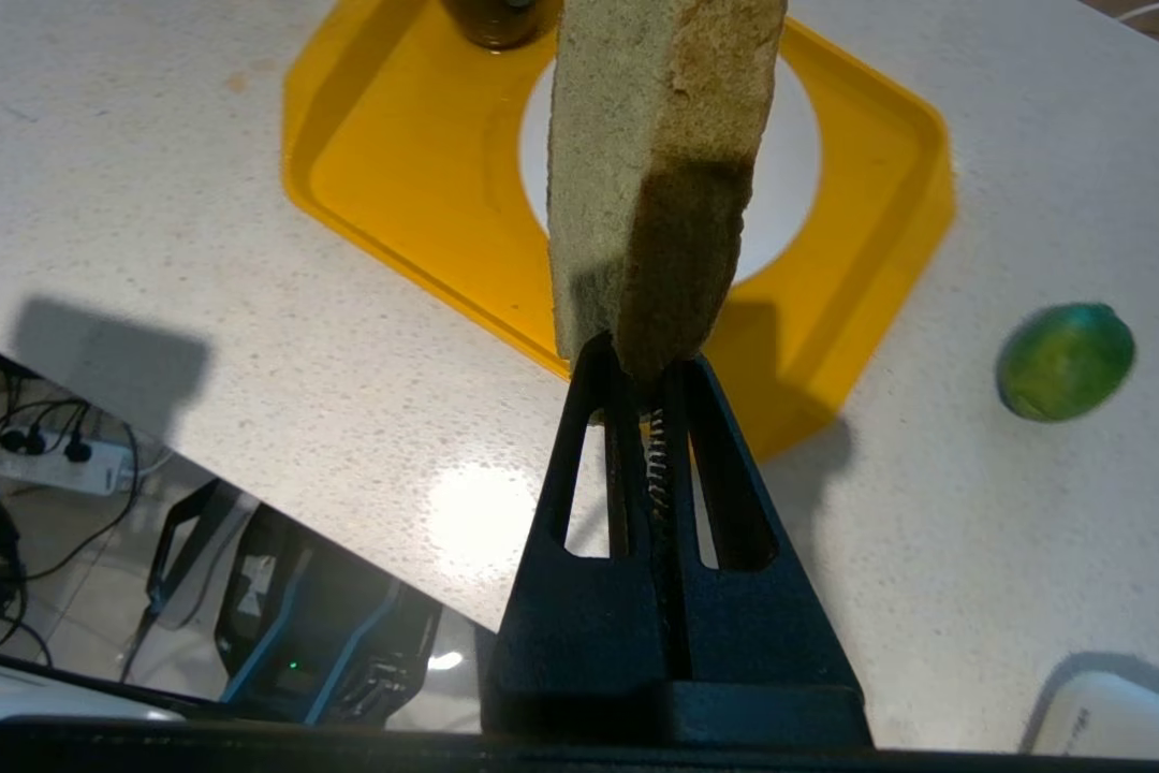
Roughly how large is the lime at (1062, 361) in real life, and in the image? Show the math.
True span ~ 6.8 cm
Edge pixels: (1030, 318), (1097, 407)
Span in pixels = sqrt((1097 - 1030)**2 + (407 - 318)**2) = 111 px
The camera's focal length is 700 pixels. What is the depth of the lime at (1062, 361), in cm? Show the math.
Depth = focal length * true span / span in pixels = 700 * 6.8 / 111 = 42.9 cm
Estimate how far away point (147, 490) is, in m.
1.26
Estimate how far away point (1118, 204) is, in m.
0.48
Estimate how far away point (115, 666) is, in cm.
122.9
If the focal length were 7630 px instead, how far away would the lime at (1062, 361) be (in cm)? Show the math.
Depth = focal length * true span / span in pixels = 7630 * 6.8 / 111 = 467.4 cm
